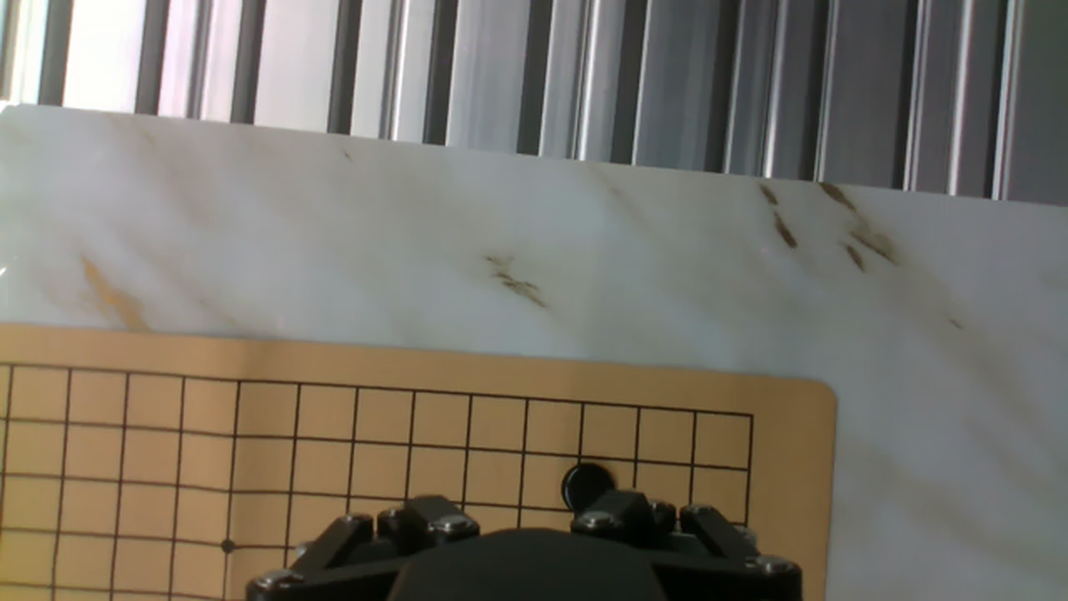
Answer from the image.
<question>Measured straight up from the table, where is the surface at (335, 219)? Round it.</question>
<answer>Its height is 0.00m.</answer>
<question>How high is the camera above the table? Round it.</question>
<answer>The camera is at 0.32m.</answer>
